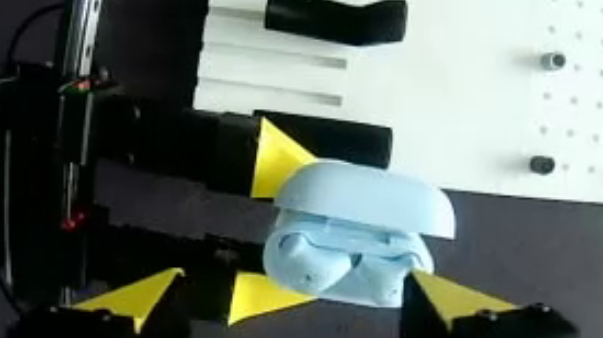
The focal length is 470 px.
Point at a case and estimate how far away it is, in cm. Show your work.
Position in the image: (349, 242)
Edges: (275, 215), (430, 254)
Size in the image = √((430 − 275)² + (254 − 215)²) = 160 px
Real size ≈ 4.6 cm
Distance from the camera = focal length × real size ÷ size in the image = 470 × 4.6 ÷ 160 = 13.5 cm
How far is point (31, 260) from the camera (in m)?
0.129
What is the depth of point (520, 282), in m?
0.252
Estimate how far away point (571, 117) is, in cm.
24.5
